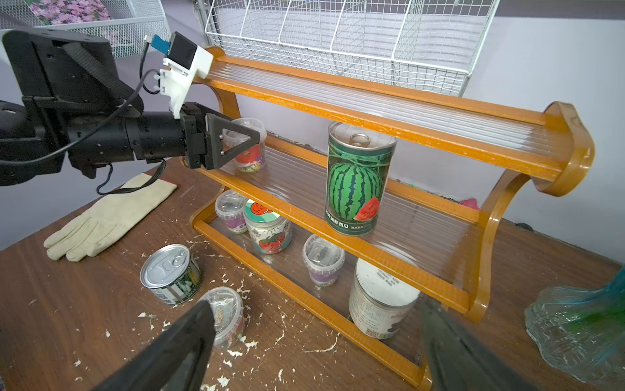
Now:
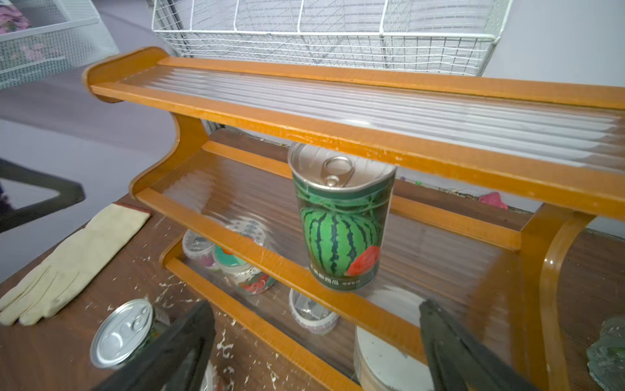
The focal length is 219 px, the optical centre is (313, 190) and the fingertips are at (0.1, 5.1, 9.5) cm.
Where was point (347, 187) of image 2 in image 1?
[366, 147]
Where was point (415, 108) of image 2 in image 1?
[411, 109]
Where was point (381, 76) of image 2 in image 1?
[390, 88]
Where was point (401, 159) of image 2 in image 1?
[400, 133]
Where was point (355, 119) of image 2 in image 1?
[372, 111]
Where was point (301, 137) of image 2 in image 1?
[339, 117]
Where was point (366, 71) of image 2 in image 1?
[380, 84]
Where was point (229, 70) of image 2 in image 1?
[278, 72]
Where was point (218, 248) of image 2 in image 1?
[248, 208]
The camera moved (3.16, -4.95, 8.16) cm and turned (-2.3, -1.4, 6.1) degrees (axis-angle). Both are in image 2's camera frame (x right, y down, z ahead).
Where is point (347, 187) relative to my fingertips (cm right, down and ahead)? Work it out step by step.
Match in image 1: (366, 147)
Lens distortion: small, but non-square pixels can throw off triangulation
Depth by eye ≈ 12.5 cm
Right of the camera = (x - centre x) · depth / focal length = (347 - 313) · 12.5 / 219 = 1.9 cm
Down from the camera = (y - centre y) · depth / focal length = (187 - 190) · 12.5 / 219 = -0.2 cm
From the fingertips = (right, down, depth) - fingertips = (1.9, -0.2, 12.5) - (0.1, 5.1, 9.5) = (1.8, -5.3, 3.0) cm
Between the fingers? no
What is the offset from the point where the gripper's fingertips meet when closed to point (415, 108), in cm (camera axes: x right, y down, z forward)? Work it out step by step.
Match in image 1: (411, 109)
Lens distortion: small, but non-square pixels can throw off triangulation
Depth by eye ≈ 15.0 cm
Right of the camera ≈ 6.9 cm
Down from the camera ≈ -5.2 cm
From the fingertips = (right, down, depth) - fingertips = (6.9, -5.2, 15.0) - (0.1, 5.1, 9.5) = (6.8, -10.3, 5.5) cm
Between the fingers? no
